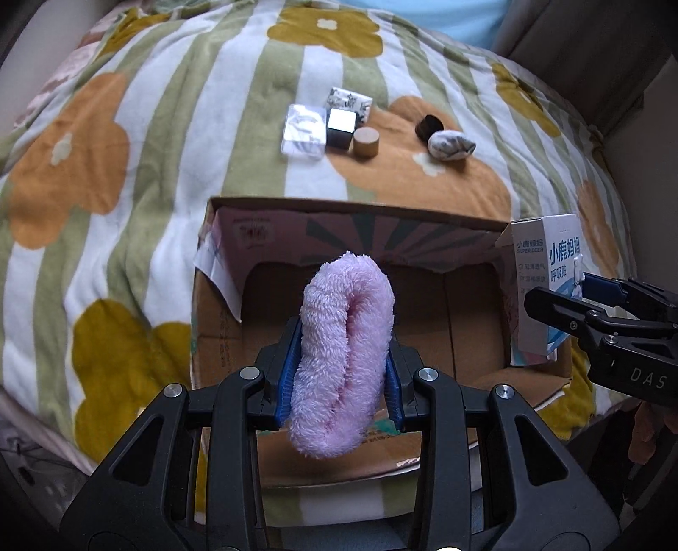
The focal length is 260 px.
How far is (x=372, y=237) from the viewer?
20.3 centimetres

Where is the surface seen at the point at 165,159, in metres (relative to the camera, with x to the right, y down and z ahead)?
(-0.221, -0.131, 0.254)

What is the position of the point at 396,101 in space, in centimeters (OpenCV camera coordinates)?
(9.3, -26.4, 35.6)

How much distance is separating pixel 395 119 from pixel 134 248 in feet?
1.309

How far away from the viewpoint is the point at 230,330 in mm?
180

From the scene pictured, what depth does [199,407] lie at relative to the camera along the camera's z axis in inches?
2.52

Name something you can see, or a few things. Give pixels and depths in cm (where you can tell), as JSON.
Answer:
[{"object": "patterned little box", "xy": [350, 100], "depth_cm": 32.4}, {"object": "rolled sock", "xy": [450, 145], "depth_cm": 31.5}, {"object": "clear plastic packet", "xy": [303, 129]}, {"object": "wooden cylinder", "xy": [365, 142], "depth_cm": 30.1}, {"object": "dark cube", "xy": [340, 127], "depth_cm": 29.5}, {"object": "fluffy pink cloth", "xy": [345, 356], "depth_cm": 8.5}]

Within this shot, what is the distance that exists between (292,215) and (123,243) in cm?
21.8

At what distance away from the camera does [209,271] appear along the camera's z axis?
14.5 centimetres

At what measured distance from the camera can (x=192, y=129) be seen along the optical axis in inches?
10.61

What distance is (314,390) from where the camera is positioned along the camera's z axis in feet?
0.265

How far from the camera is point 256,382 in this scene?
73 mm

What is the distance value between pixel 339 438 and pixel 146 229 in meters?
0.284

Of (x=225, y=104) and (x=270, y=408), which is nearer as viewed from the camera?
(x=270, y=408)

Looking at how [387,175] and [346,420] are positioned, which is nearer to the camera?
[346,420]

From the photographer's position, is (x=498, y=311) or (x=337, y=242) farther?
(x=498, y=311)

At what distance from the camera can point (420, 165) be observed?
326 mm

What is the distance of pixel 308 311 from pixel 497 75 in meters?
0.816
